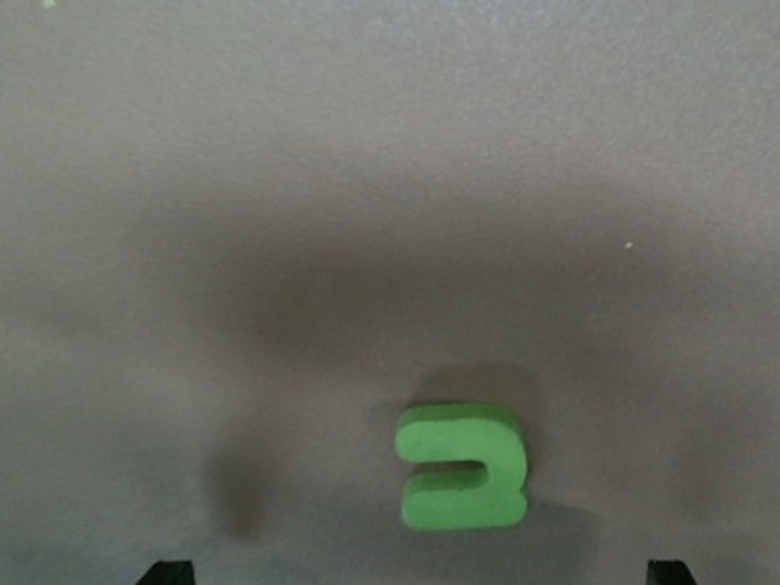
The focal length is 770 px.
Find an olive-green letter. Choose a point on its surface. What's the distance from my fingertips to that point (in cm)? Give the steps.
Where the fingertips would meet: at (423, 576), depth ≈ 16.4 cm
Olive-green letter: at (501, 469), depth ≈ 14.5 cm
Ahead = object depth - fingertip depth = 14.5 - 16.4 = -1.9 cm
Right of the fingertips ≈ 1.6 cm
Down from the fingertips ≈ -2.8 cm
Straight-line distance = √(ahead² + right² + down²) = √((-1.9)² + 1.6² + (-2.8)²) = 3.7 cm
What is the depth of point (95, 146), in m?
0.132
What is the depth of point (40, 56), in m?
0.127
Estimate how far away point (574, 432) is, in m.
0.150
